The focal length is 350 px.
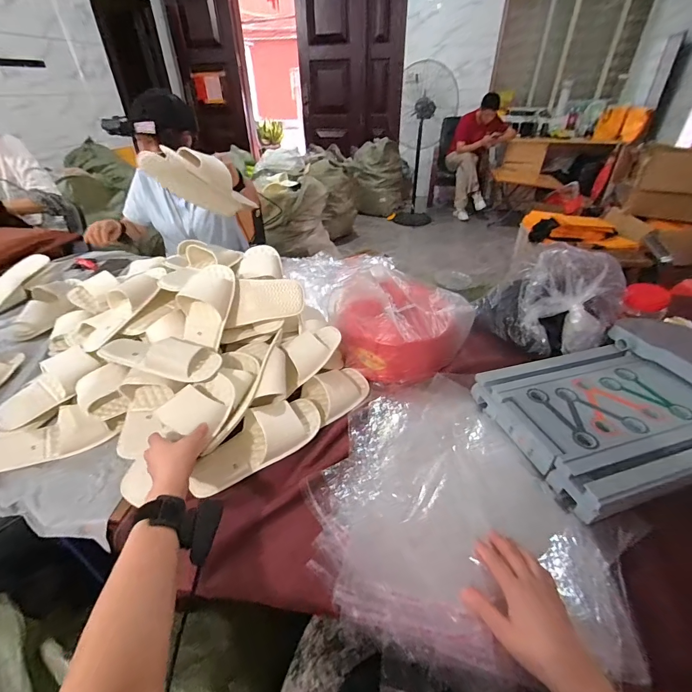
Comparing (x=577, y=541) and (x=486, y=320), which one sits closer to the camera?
(x=577, y=541)

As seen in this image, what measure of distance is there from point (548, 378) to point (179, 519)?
0.71 meters

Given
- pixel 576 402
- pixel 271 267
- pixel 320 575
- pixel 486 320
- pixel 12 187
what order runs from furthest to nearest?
pixel 12 187
pixel 486 320
pixel 271 267
pixel 576 402
pixel 320 575

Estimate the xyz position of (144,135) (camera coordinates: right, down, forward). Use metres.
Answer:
(-0.677, -0.707, 1.186)

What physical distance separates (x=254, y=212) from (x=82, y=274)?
3.160 feet

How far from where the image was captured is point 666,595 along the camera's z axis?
20.47 inches

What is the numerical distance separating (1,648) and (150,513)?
35.0cm

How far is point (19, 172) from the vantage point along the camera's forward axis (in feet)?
5.25

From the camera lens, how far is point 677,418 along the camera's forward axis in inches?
25.58

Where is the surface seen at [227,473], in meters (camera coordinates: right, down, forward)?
(-0.203, 0.219, 0.607)

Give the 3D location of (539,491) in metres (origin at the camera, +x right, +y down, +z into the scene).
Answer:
(0.318, 0.240, 0.581)

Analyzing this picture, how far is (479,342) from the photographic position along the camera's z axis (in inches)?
37.02

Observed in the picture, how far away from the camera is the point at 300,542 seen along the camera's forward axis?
0.52 meters

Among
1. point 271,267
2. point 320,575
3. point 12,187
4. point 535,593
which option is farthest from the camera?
point 12,187

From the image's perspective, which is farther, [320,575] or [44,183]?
[44,183]

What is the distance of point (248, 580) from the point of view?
0.49 metres

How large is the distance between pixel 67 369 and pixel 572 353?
1112mm

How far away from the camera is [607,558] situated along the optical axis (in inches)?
19.67

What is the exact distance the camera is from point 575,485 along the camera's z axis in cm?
54.9

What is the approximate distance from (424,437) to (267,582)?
1.115 feet

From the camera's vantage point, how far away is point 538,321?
34.24 inches

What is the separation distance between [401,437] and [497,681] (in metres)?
0.33
